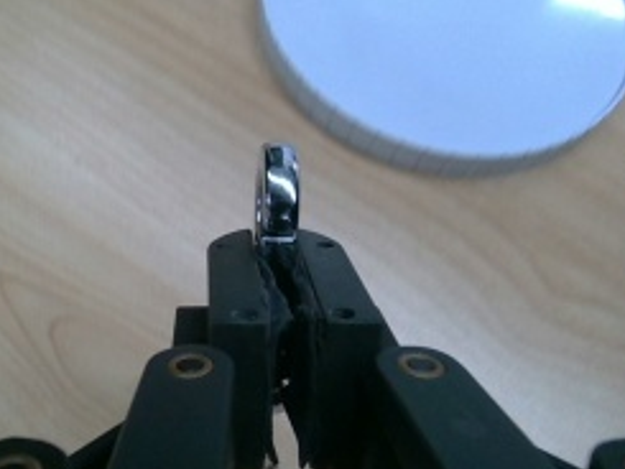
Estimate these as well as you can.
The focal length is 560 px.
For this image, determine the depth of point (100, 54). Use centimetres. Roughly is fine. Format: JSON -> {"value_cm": 24}
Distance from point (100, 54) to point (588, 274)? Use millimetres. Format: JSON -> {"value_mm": 223}
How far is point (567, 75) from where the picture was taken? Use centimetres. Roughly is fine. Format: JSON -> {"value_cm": 26}
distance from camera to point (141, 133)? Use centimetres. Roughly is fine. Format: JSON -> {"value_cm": 23}
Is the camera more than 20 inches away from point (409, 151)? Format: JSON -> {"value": false}
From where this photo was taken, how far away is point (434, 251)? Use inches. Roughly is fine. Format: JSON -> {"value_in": 9}
